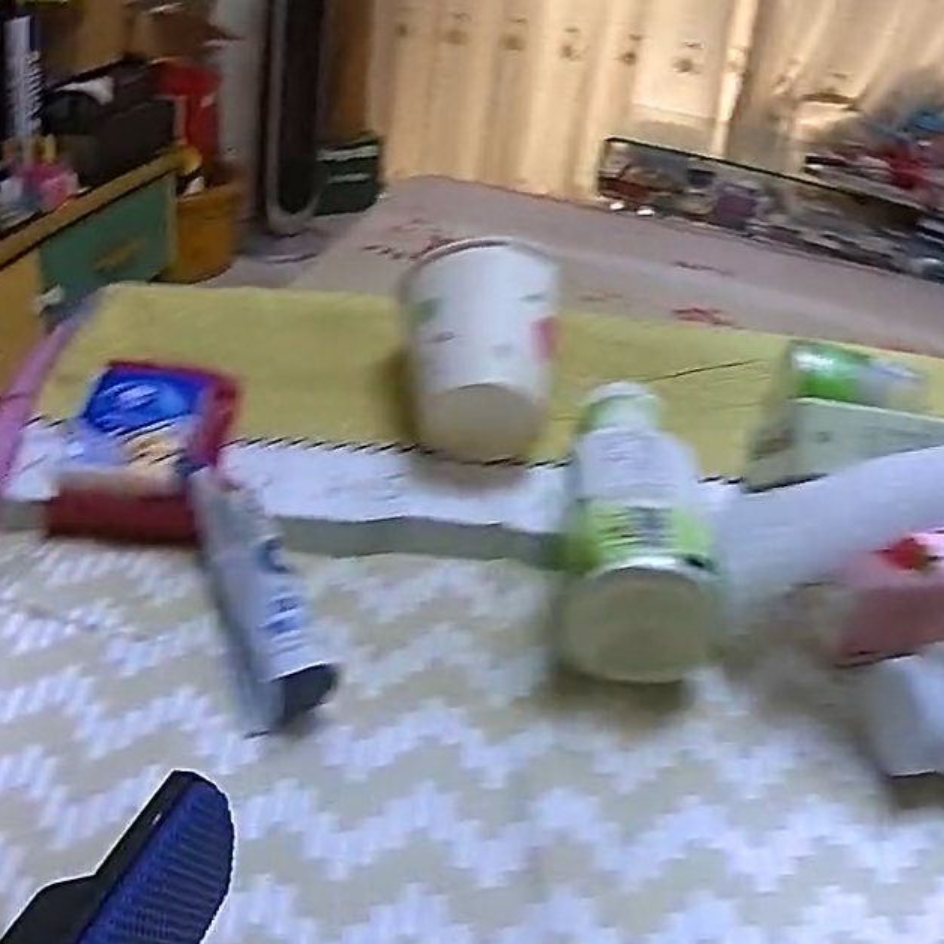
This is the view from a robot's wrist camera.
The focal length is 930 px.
If the paper cup and the green-labelled bottle located at (634, 526) are sorted by x with reverse=True, which ends up last, the green-labelled bottle located at (634, 526) or the paper cup? Answer: The paper cup.
A person stands opposite the camera, facing it. Is 'reach left from the green-labelled bottle located at (634, 526)' the right advice for getting the paper cup? Answer: No.
With col = int(2 * x / width), which index would the tube get, column 1 or column 0? Answer: Column 0.
Would the tube be right of centre in a horizontally flipped copy of this image? Answer: Yes.
